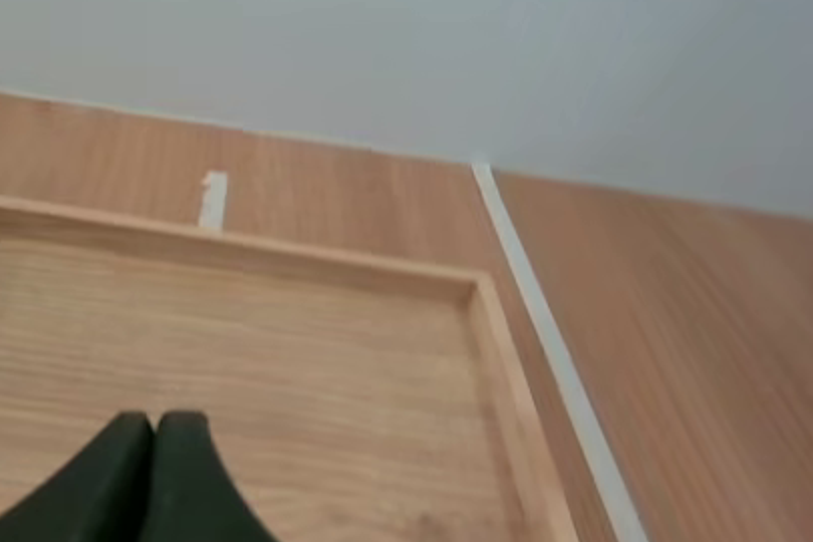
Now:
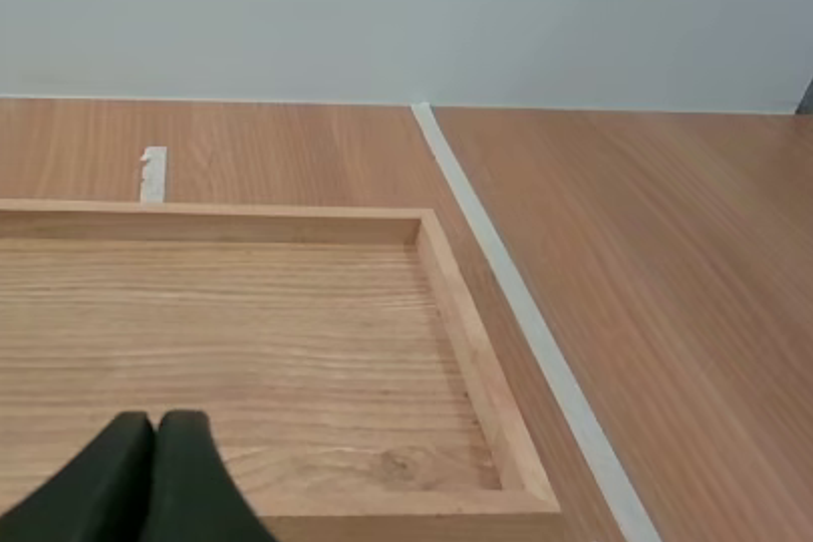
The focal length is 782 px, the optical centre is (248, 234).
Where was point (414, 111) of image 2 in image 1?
[475, 171]
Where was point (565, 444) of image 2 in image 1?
[601, 532]
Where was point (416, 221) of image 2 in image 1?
[471, 283]
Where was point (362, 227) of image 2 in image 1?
[417, 283]
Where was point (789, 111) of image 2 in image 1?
out of view
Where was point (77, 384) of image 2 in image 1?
[123, 401]
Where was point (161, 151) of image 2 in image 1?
[222, 178]
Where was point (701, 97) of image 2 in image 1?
[765, 195]
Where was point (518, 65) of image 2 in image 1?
[585, 139]
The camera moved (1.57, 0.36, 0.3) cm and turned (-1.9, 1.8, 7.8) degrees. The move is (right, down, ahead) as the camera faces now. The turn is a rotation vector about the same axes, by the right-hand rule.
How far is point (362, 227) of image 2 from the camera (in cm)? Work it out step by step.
In image 1: (417, 283)
Lens distortion: small
Without the rotation = (417, 283) rotated by (1.9, -1.8, -7.8) degrees = (395, 235)
Parallax in x = 395 - 362 = 33 px
Pixels from centre = 395 - 248 = 147 px
Depth = (focal length * move right - pixels from centre * move ahead) / parallax = (782 * 1.57 - 147 * 0.3) / 33 = (1227.74 - 44.1) / 33 = 1183.64 / 33 = 35.9 cm
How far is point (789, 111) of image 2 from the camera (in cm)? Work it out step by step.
In image 1: out of view, so can't triangulate
Depth by eye: about 51.7 cm
